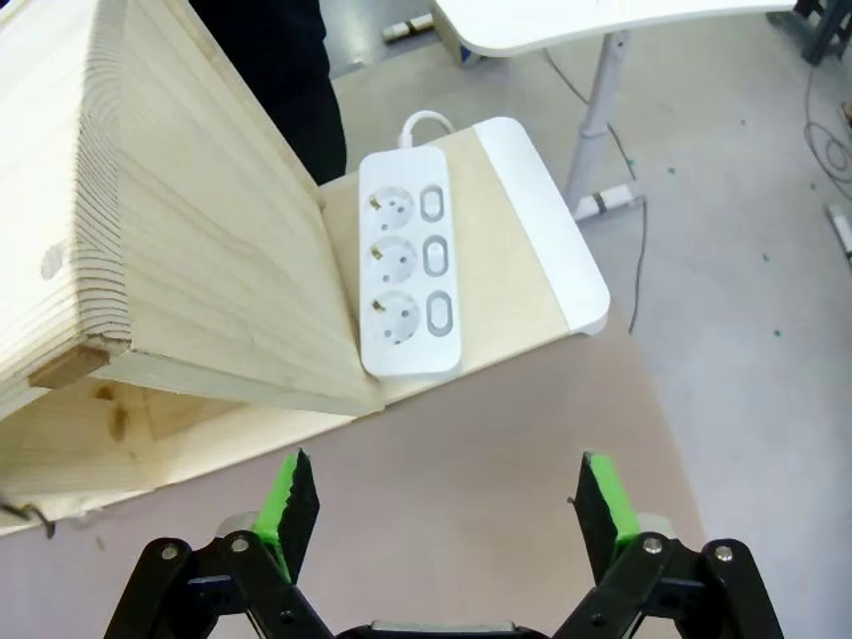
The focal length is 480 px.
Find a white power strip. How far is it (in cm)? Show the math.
Position in the image: (410, 260)
Edges: (358, 265), (456, 261)
Apparent size = sqrt((456 - 358)^2 + (265 - 261)^2) = 98 px
True size: about 7.2 cm
Depth = focal length * true size / apparent size = 480 * 7.2 / 98 = 35.3 cm
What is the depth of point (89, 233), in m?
0.09
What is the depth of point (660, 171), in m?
1.40
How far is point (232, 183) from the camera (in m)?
0.20
